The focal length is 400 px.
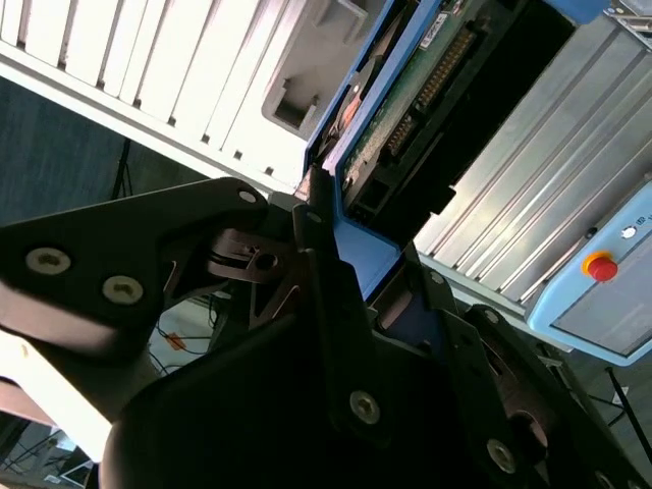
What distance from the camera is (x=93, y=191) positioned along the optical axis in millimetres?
1364

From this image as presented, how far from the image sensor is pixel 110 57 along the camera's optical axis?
1.342ft

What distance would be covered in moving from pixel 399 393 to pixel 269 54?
40.2cm

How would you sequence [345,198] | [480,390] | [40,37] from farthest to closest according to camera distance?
[40,37]
[345,198]
[480,390]

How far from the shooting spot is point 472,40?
109mm

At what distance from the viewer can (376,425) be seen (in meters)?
0.065

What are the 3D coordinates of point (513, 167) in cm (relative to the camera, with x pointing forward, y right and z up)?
(47.0, 22.2, 8.7)

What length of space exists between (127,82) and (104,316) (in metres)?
0.436

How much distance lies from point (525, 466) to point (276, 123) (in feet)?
1.312

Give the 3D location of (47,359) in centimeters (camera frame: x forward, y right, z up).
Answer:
(6.4, -4.4, -1.9)

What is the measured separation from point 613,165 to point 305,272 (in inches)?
20.40

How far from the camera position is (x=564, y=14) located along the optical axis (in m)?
0.104

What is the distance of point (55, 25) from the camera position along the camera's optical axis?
1.292 ft

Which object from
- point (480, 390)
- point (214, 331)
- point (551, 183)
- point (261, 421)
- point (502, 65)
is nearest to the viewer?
point (261, 421)

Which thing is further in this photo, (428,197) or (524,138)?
(524,138)

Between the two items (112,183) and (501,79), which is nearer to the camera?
(501,79)

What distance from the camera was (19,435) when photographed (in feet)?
5.619

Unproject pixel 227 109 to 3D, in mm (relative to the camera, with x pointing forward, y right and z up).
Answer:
(437, -106, 144)

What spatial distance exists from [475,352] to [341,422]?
0.146 ft

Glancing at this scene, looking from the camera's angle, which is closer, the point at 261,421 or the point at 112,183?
the point at 261,421

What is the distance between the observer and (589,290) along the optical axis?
0.518 meters

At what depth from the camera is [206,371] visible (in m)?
0.066
